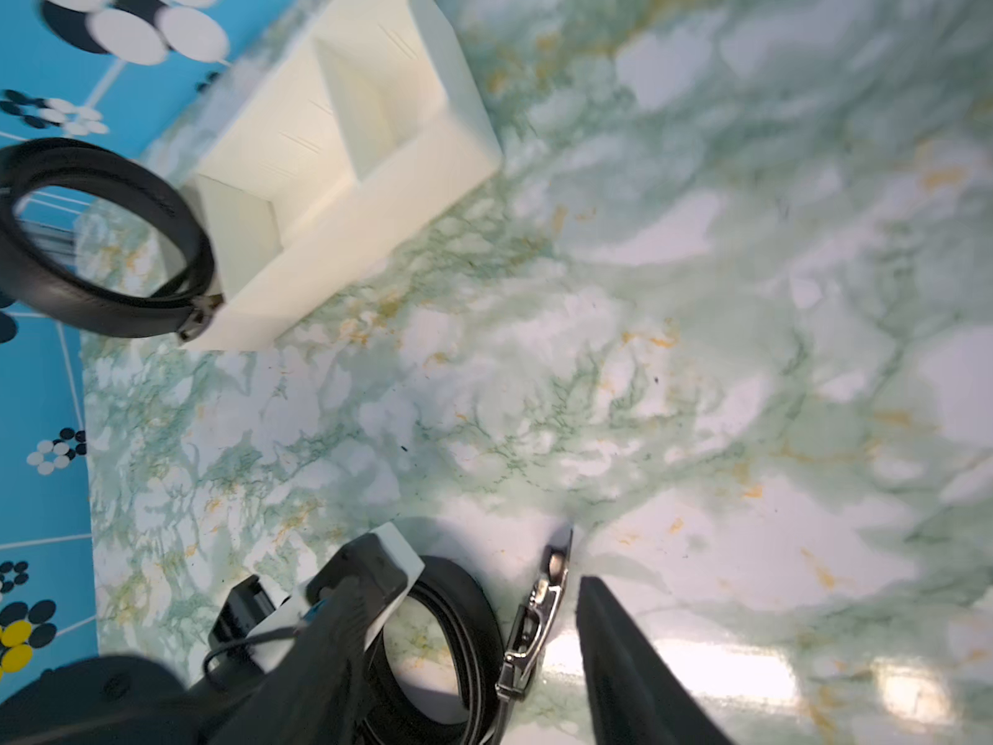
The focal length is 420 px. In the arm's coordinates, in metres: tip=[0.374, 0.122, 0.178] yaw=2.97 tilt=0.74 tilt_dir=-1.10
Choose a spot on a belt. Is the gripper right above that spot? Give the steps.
Belt: at (54, 161)
Going straight down, the gripper lands at: (594, 493)
Error right in the picture: about -0.319 m
Error up in the picture: about 0.193 m
Picture right, in the arm's axes = (cos(yaw), sin(yaw)) = (cos(2.97), sin(2.97)) = (-0.985, 0.171)
Picture up, in the arm's axes = (-sin(yaw), cos(yaw)) = (-0.171, -0.985)
Move = error right * picture right + error up * picture up = -0.319 * (-0.985, 0.171) + 0.193 * (-0.171, -0.985) = (0.281, -0.245) m
Goal = tip + move = (0.374, 0.122) + (0.281, -0.245) = (0.655, -0.123) m
Length of the move = sqrt(0.281^2 + (-0.245)^2) = 0.373 m
Lined up (within 0.02 m)? 0.373 >= 0.02, so no
